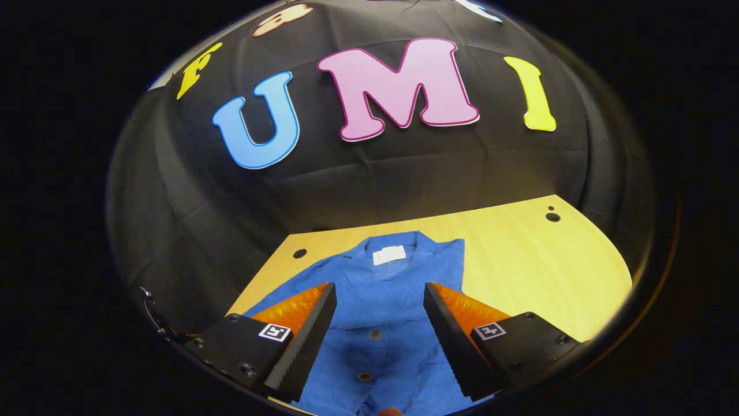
> Estimate the camera's range to the spot at pixel (358, 73).
32.3 cm
> Tell me the distance between the camera and the spot at pixel (302, 221).
65.7 cm
> So how far away from us is the spot at pixel (236, 194) in this picture?
59.6 cm
> Depth order question: does the spot at pixel (288, 201) come after the spot at pixel (443, 247) going away from the camera?
yes
> Who's closer to the camera, the spot at pixel (243, 270) or the spot at pixel (318, 184)?
the spot at pixel (318, 184)
> In three-dimensional space, how far apart are the spot at pixel (318, 184) and the spot at pixel (302, 221)?
19.8 cm
> Calculate the distance from the spot at pixel (443, 247) to the spot at pixel (236, 194).
75.2 cm
